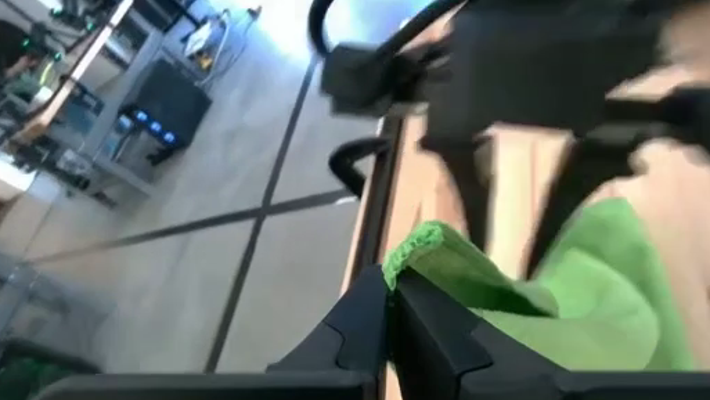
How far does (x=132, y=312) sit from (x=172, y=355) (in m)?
0.592

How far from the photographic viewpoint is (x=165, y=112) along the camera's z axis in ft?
10.274

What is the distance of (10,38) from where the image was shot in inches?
126.09

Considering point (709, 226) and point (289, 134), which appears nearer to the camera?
point (709, 226)

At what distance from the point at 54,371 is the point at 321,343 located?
9.061 ft

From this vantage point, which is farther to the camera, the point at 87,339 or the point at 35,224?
the point at 35,224

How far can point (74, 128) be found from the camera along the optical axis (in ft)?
9.584

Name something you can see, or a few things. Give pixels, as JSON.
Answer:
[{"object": "green towel", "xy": [424, 249]}]

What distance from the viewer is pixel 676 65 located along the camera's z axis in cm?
43.7

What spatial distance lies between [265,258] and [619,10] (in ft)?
6.535

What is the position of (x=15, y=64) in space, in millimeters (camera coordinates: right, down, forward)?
(-2426, -970, 3120)

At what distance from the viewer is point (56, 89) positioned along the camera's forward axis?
2823mm

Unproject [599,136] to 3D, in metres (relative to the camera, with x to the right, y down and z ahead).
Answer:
(0.103, -0.027, 0.191)

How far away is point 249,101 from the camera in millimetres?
3053

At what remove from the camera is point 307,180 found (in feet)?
7.104

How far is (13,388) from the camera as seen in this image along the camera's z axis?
207.9cm

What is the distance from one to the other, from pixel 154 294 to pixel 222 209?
0.596 m
